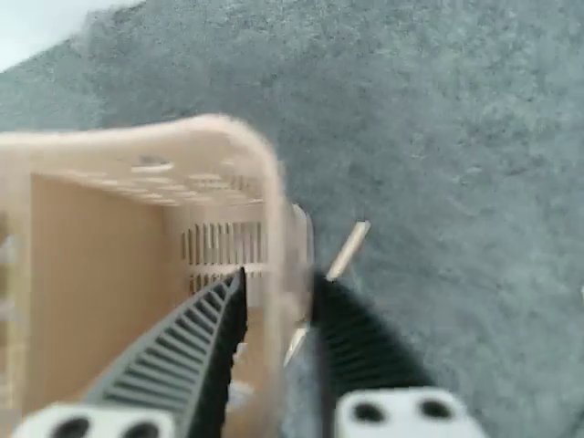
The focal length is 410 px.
What's the distance to the chopstick at column 347, row 252 from the camera position? Round it.
About 21 cm.
What is the depth value of the spot at pixel column 334, row 144? Round it.
About 21 cm.
Check: the spot at pixel column 356, row 106 nearer than 30 cm to camera?
Yes.
Out of the spot at pixel column 204, row 342 and the spot at pixel column 474, row 225, which one is the farther away?
The spot at pixel column 474, row 225.
Tell me the distance from the viewpoint to the spot at pixel column 423, row 265. Round it.
About 21 cm.
